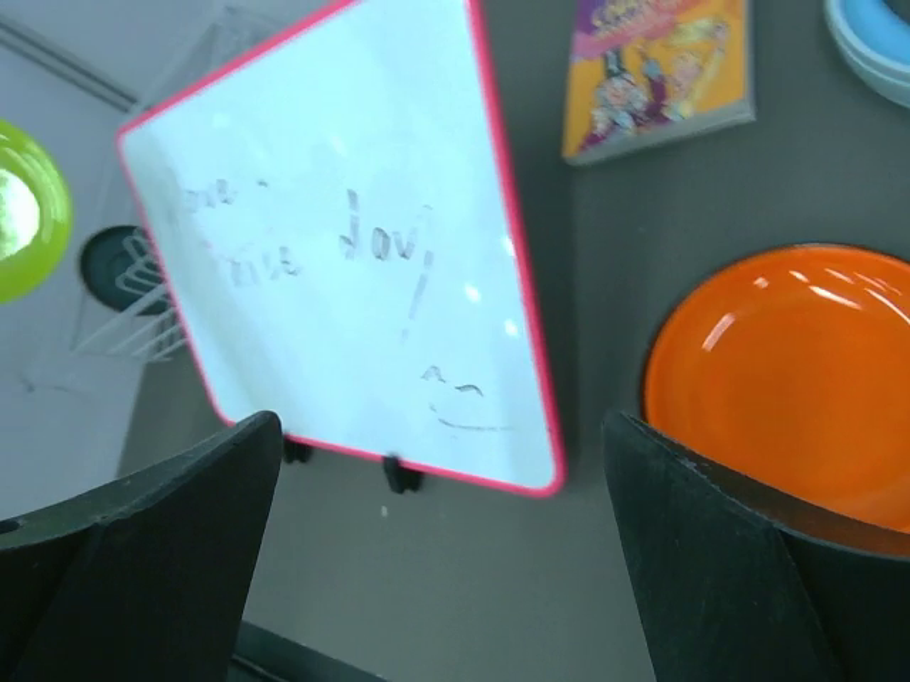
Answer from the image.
If the robot's leftward approach in the camera view was meant to end in line with the cartoon-cover book, which error did it make, overshot or stopped short?
(1) overshot (2) stopped short
Answer:
1
From the middle of the image, which direction, right or left, should a sideways sweep go so that it reaches the border having never met the cartoon-cover book?
(1) right (2) left
Answer:
2
To move the orange plate near (x=778, y=368) closer to the middle of the picture, which way would it have to go, right or left?
(1) left (2) right
Answer:
1
